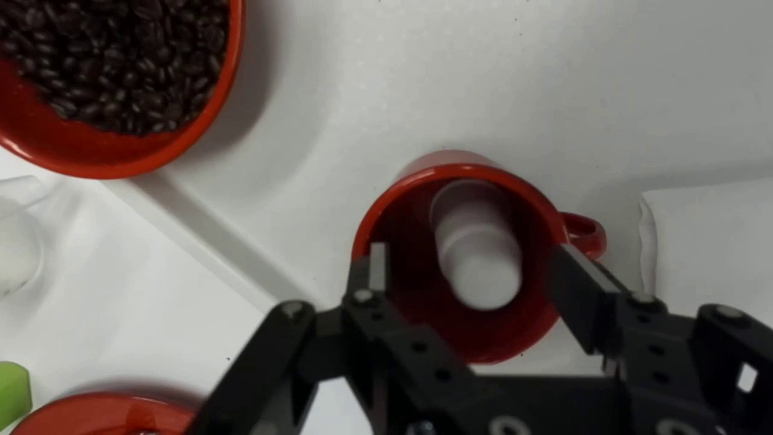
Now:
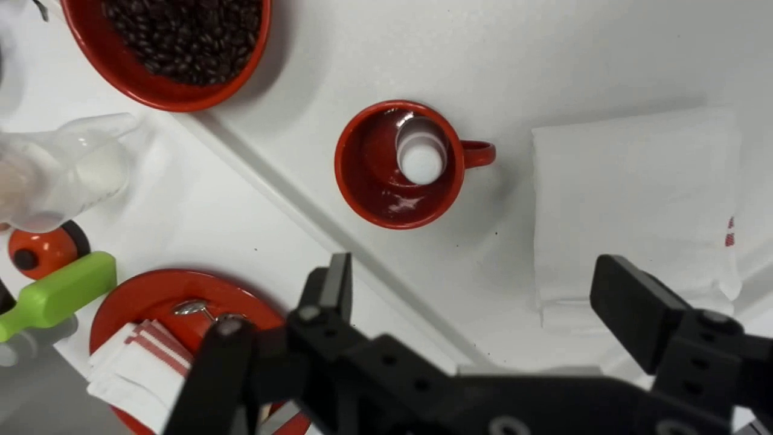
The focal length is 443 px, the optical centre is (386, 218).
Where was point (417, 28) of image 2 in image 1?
[467, 46]
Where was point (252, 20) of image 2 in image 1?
[215, 36]
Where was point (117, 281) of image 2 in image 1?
[32, 403]
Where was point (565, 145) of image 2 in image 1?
[701, 218]
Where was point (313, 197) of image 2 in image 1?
[311, 288]
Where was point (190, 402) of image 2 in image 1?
on the gripper
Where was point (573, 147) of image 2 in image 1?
[713, 221]
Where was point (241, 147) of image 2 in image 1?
[204, 220]
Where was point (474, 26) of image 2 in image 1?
[555, 42]
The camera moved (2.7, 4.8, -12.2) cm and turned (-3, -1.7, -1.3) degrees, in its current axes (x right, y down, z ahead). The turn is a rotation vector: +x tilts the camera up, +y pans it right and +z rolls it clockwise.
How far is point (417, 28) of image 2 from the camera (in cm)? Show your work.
In image 1: (467, 46)
Lens distortion: small
Without the rotation = (467, 46) rotated by (3, 1.7, 1.3) degrees = (487, 20)
Disparity in x = 487 − 417 = 70 px
Pixels from centre = 487 − 386 = 101 px
Depth = (focal length × move right − pixels from centre × move ahead) / disparity = (443 × 2.7 − 101 × (-12.2)) / 70 = (1196.1 − (-1232.2)) / 70 = 2428.3 / 70 = 34.7 cm
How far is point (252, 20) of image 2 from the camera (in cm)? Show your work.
In image 1: (215, 36)
Lens distortion: small
Without the rotation = (215, 36) rotated by (3, 1.7, 1.3) degrees = (231, 7)
Disparity in x = 231 − 252 = -21 px
Pixels from centre = 231 − 386 = -155 px
Depth = (focal length × move right − pixels from centre × move ahead) / disparity = (443 × 2.7 − (-155) × (-12.2)) / (-21) = (1196.1 − 1891) / (-21) = -694.9 / (-21) = 33.1 cm
